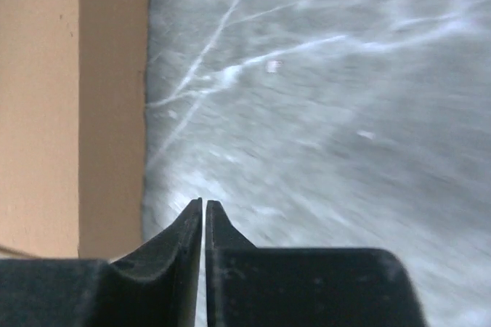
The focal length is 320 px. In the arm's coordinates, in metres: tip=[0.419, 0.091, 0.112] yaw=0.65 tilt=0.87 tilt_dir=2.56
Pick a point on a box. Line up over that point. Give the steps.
Box: at (35, 58)
Going straight down, the gripper lands at: (255, 185)
Gap right in the image ~ -0.142 m
Gap up in the image ~ 0.091 m
Image right, in the arm's axes = (cos(yaw), sin(yaw)) = (cos(0.65), sin(0.65)) = (0.796, 0.605)
Image up, in the arm's axes = (-sin(yaw), cos(yaw)) = (-0.605, 0.796)
Move = gap right * image right + gap up * image up = -0.142 * (0.796, 0.605) + 0.091 * (-0.605, 0.796) = (-0.168, -0.013) m
New position = tip + move = (0.419, 0.091) + (-0.168, -0.013) = (0.251, 0.078) m
Distance to move = sqrt((-0.168)**2 + (-0.013)**2) = 0.169 m
Lined up already (within 0.02 m)? 0.169 >= 0.02, so no
